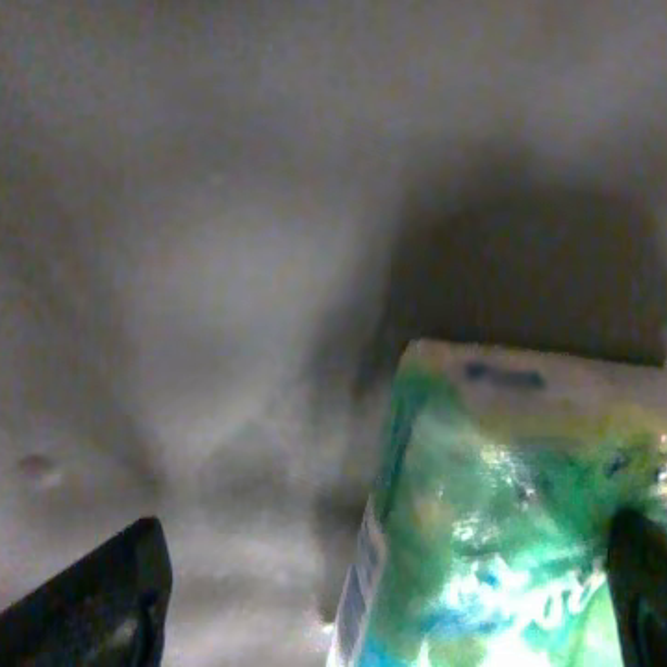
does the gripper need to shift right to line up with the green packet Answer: yes
